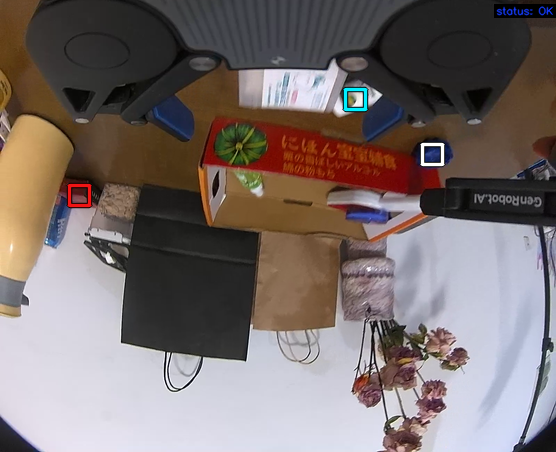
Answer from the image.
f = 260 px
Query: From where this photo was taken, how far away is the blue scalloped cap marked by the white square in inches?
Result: 11.5
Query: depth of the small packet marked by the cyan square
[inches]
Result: 8.5
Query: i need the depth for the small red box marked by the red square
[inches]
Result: 17.6
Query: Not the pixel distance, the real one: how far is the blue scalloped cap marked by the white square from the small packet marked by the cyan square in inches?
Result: 6.2
